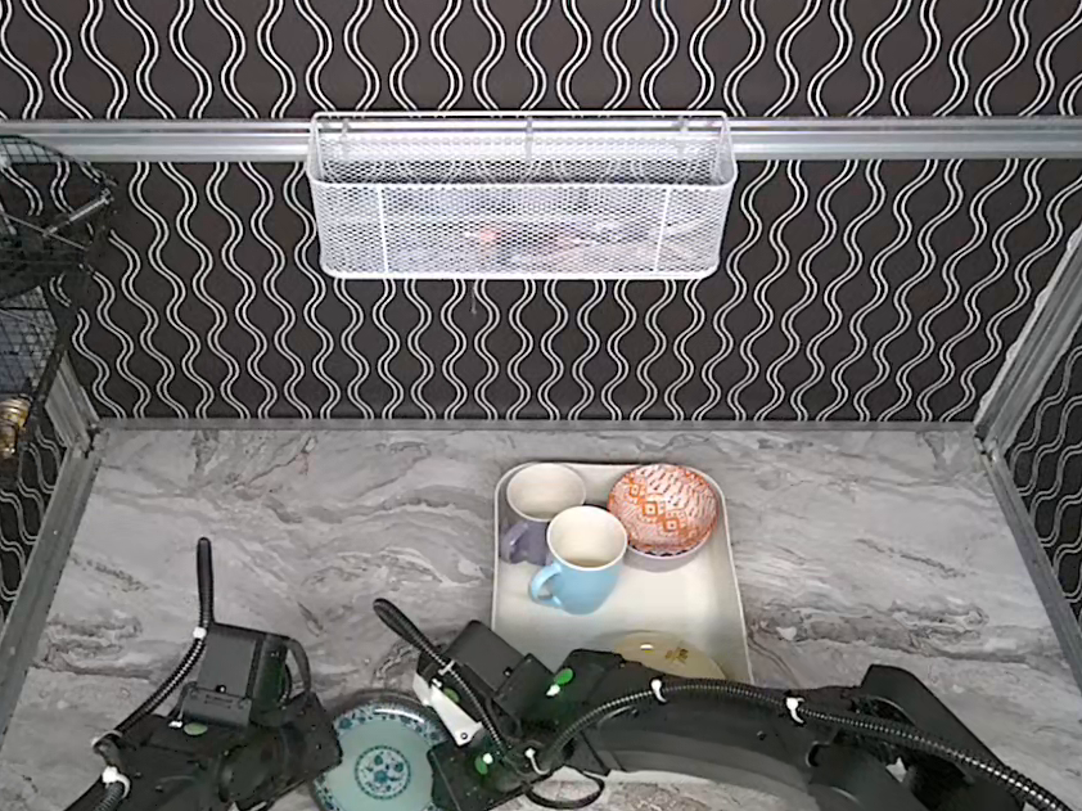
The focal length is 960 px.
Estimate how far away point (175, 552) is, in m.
1.111
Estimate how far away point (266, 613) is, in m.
1.052
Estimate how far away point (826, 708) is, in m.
0.535
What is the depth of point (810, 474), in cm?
118.2
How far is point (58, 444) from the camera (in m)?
1.243
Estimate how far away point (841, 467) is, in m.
1.194
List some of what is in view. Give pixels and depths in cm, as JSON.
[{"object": "orange patterned bowl", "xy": [662, 508], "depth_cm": 108.6}, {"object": "lavender mug", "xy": [526, 544], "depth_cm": 105.7}]
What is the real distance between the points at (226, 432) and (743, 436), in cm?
65.9
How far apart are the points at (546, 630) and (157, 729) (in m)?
0.482
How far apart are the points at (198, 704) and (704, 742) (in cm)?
36.4
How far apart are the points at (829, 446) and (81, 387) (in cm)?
95.2
